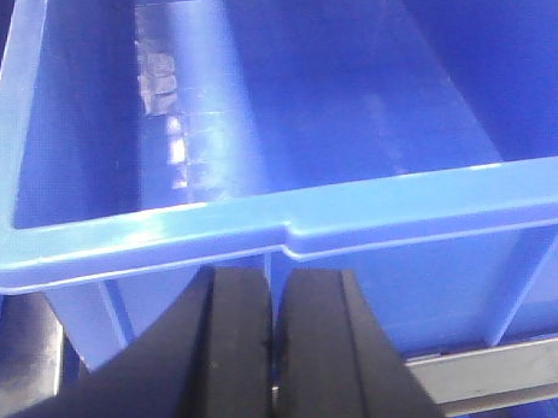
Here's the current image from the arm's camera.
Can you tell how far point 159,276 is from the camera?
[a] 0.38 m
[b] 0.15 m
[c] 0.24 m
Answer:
c
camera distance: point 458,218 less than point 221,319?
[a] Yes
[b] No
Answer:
b
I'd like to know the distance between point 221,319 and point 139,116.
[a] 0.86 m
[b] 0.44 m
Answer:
b
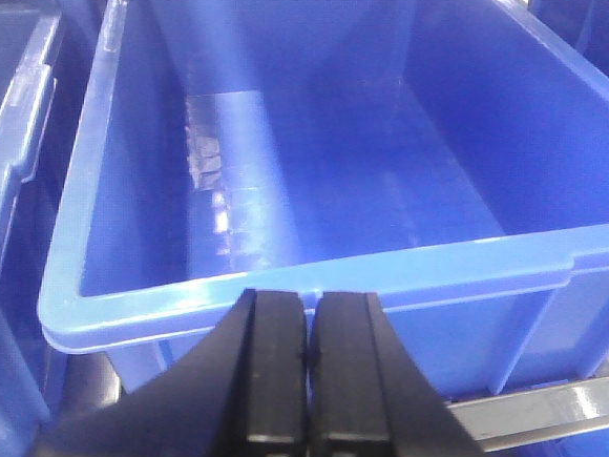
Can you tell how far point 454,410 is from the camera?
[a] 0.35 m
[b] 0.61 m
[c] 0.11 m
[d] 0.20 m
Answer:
a
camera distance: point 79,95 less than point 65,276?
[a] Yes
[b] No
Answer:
b
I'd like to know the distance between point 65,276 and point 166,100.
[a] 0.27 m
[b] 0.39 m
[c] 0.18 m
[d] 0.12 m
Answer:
b
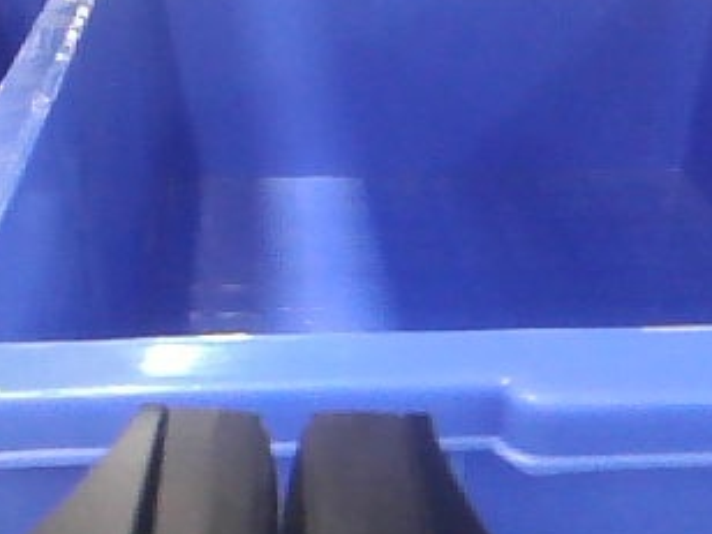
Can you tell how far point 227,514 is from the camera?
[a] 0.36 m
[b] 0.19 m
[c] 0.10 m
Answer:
c
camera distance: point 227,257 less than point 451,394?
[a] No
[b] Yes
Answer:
a
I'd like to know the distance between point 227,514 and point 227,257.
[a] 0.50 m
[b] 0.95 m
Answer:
a
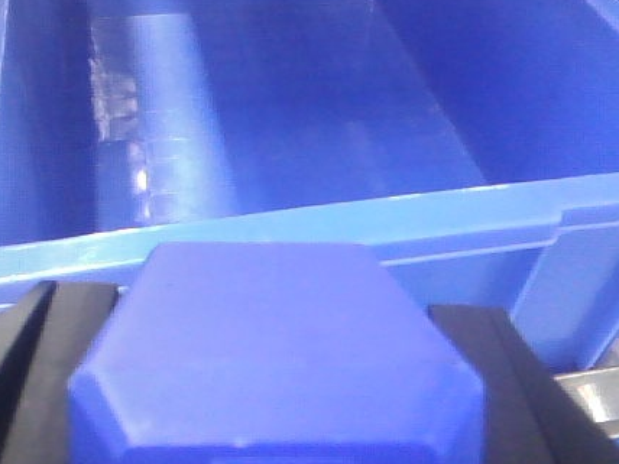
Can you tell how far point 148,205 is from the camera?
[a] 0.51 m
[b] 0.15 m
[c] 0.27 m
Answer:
a
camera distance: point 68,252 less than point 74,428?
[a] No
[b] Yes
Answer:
a
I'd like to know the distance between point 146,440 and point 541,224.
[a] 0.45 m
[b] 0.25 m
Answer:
b
